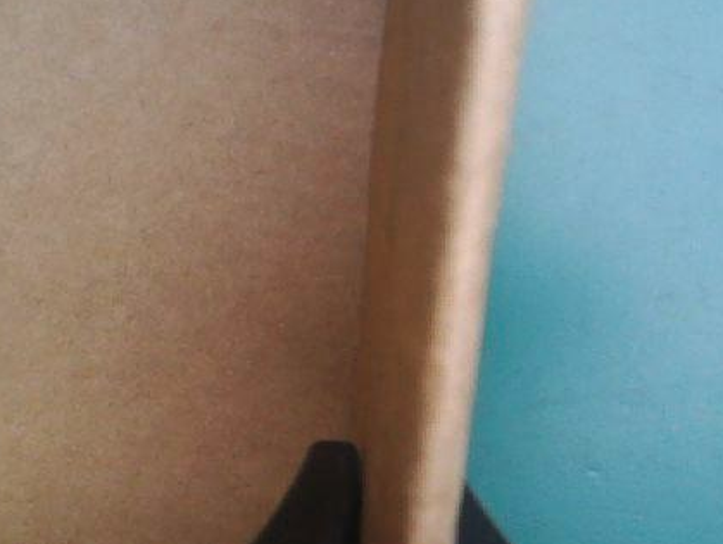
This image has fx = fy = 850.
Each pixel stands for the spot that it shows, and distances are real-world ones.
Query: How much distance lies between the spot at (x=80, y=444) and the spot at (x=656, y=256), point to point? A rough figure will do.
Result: That's roughly 13cm.
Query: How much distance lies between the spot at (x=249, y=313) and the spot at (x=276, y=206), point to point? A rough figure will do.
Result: That's roughly 2cm.
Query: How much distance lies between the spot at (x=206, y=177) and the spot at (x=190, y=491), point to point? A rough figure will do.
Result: That's roughly 7cm.
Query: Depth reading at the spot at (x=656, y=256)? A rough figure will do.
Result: That's 18cm.
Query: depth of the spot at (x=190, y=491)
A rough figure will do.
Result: Its depth is about 18cm.
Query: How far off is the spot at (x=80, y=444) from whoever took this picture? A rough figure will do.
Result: Roughly 18cm from the viewpoint.
